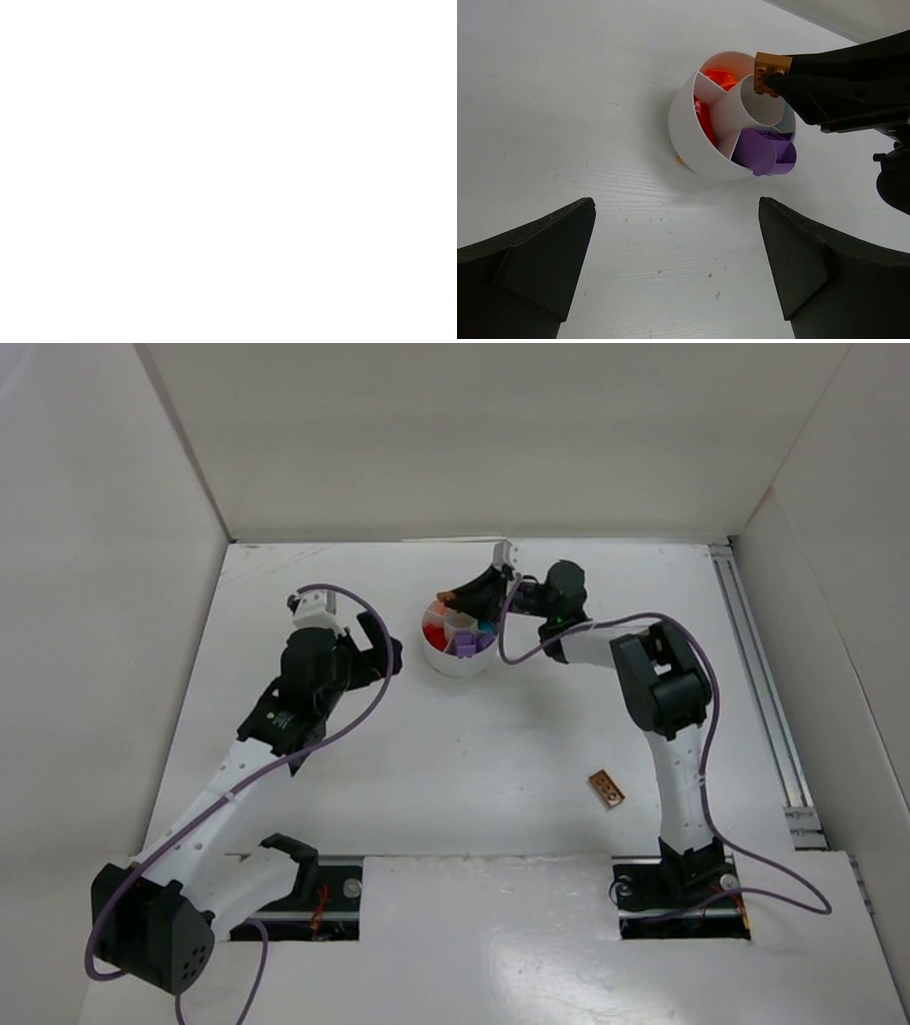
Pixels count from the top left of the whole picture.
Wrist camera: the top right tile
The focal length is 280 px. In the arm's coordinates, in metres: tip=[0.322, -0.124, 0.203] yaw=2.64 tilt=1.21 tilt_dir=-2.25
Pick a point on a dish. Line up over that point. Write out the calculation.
Dish: at (687, 120)
Spot straight below the gripper: (609, 230)
Gap right in the picture ≈ 0.061 m
Gap up in the picture ≈ 0.113 m
Picture right, in the arm's axes = (cos(yaw), sin(yaw)) = (cos(2.64), sin(2.64)) = (-0.877, 0.481)
Picture up, in the arm's axes = (-sin(yaw), cos(yaw)) = (-0.481, -0.877)
Move = gap right * picture right + gap up * picture up = 0.061 * (-0.877, 0.481) + 0.113 * (-0.481, -0.877) = (-0.108, -0.070) m
Goal = tip + move = (0.322, -0.124) + (-0.108, -0.070) = (0.214, -0.194) m
Distance to move = sqrt((-0.108)^2 + (-0.070)^2) = 0.129 m
Already lined up (within 0.02 m)? 0.129 >= 0.02, so no
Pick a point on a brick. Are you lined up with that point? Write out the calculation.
Brick: at (772, 70)
Spot straight below the gripper: (609, 230)
Gap right in the picture ≈ 0.110 m
Gap up in the picture ≈ 0.137 m
Picture right, in the arm's axes = (cos(yaw), sin(yaw)) = (cos(2.64), sin(2.64)) = (-0.877, 0.481)
Picture up, in the arm's axes = (-sin(yaw), cos(yaw)) = (-0.481, -0.877)
Move = gap right * picture right + gap up * picture up = 0.110 * (-0.877, 0.481) + 0.137 * (-0.481, -0.877) = (-0.162, -0.067) m
Goal = tip + move = (0.322, -0.124) + (-0.162, -0.067) = (0.160, -0.191) m
Distance to move = sqrt((-0.162)^2 + (-0.067)^2) = 0.175 m
Lined up (within 0.02 m)? 0.175 >= 0.02, so no
